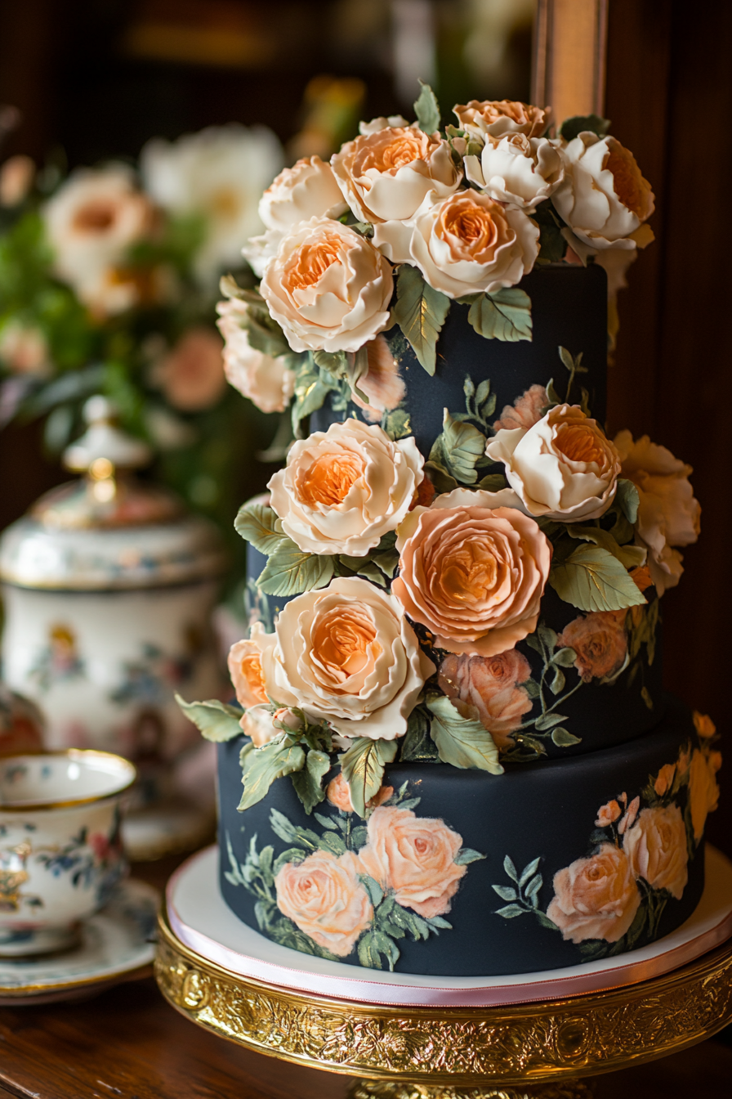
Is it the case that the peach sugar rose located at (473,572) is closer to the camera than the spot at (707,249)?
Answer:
yes
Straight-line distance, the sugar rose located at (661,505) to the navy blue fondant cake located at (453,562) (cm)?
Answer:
Best guess: 13.1 cm.
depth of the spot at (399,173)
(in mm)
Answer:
Approximately 789 mm.
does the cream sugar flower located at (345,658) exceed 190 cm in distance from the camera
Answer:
no
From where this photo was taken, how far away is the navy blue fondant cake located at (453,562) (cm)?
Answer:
That's 78.3 cm.
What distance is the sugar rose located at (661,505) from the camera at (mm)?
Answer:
Depth: 859 mm.
